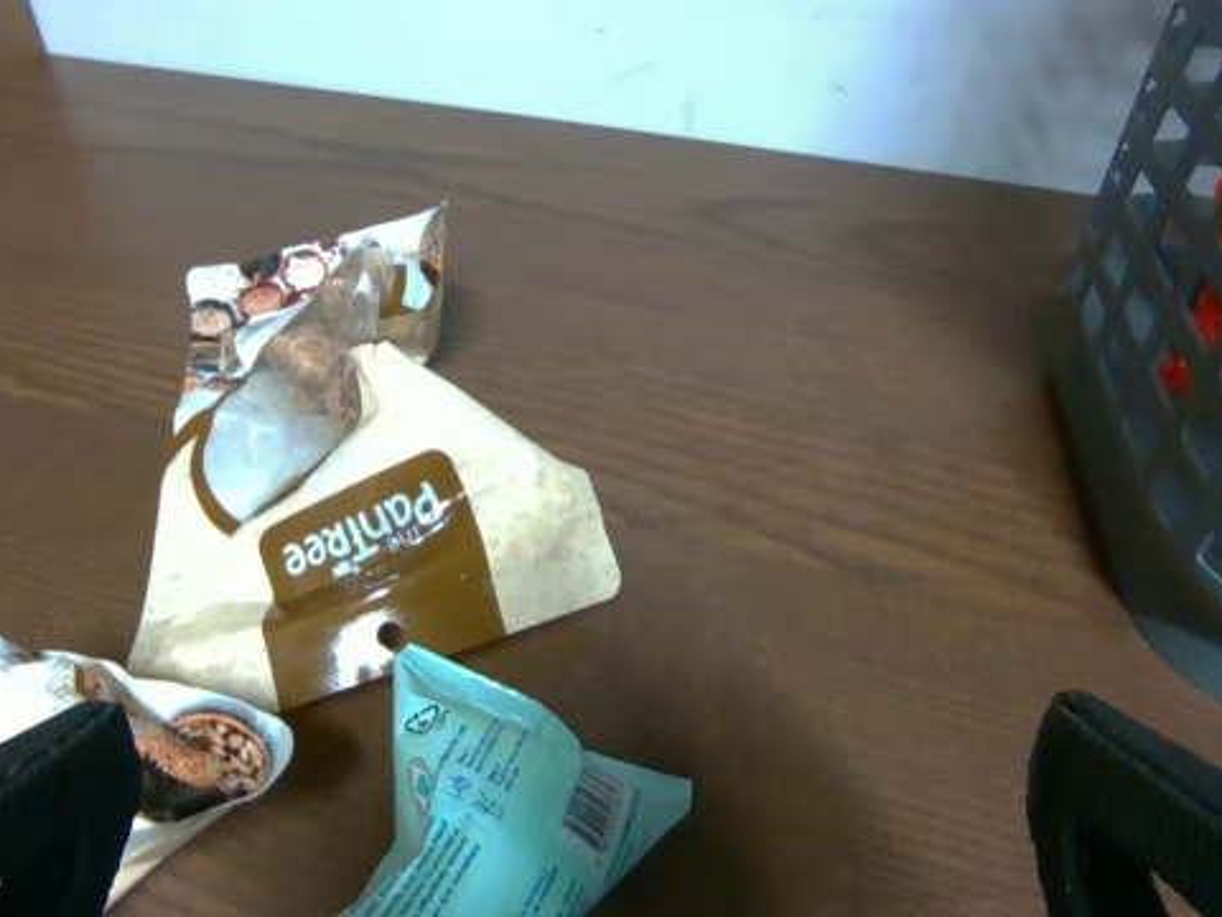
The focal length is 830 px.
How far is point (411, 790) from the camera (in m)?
0.189
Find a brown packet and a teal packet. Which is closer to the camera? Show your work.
Brown packet: pixel (372, 526), depth ~ 26.1 cm
Teal packet: pixel (530, 816), depth ~ 18.4 cm
Comparison: 18.4 < 26.1
Answer: teal packet
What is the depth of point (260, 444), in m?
0.313
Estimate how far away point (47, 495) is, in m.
0.307
